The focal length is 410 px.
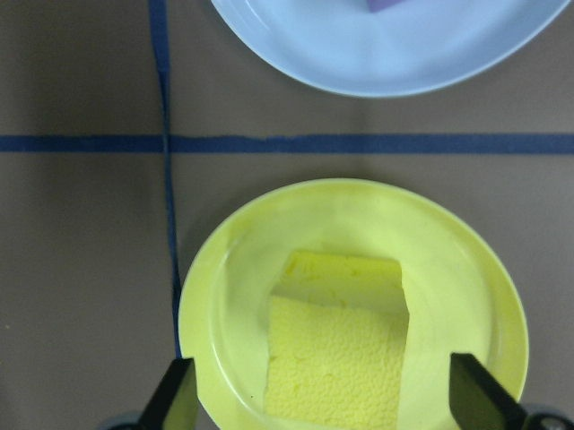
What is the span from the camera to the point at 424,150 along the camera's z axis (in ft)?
0.702

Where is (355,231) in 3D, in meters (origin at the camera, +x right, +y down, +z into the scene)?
(0.036, 0.009, 0.227)

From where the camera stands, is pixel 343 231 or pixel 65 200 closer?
pixel 343 231

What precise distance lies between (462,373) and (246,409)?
171mm

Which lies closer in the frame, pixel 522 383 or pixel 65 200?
pixel 522 383

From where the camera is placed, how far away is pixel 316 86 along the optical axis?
199mm

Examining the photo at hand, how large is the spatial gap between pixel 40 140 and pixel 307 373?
21.0 cm

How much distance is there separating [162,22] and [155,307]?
6.69 inches

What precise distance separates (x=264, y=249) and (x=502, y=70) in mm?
153

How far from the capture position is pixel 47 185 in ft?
0.856

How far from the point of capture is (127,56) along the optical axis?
0.758 feet

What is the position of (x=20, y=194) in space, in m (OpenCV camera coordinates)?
(-0.174, -0.013, 0.266)

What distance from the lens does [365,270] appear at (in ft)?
0.712

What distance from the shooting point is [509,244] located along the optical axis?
0.218 metres

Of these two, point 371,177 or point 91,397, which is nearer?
point 371,177

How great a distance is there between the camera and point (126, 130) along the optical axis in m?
0.242

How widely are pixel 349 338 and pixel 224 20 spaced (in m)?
0.159

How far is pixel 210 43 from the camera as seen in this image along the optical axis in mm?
221

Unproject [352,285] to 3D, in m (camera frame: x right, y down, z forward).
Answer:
(0.030, 0.035, 0.203)

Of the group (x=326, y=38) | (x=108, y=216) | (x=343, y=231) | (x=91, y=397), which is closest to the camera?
(x=326, y=38)

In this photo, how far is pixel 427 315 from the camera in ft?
0.760

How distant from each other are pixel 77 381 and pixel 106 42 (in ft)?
0.748

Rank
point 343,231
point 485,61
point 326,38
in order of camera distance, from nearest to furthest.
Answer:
point 485,61
point 326,38
point 343,231
